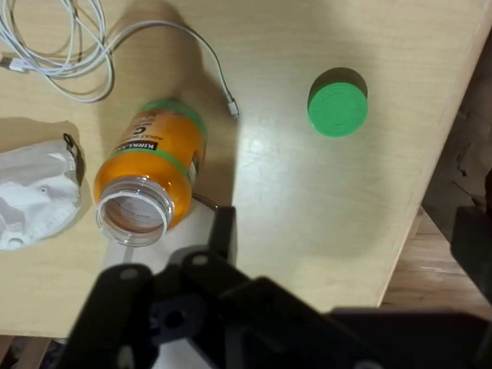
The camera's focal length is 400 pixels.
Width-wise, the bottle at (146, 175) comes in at 8.6cm.
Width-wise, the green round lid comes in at 6.9cm.
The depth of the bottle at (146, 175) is 35.7cm.
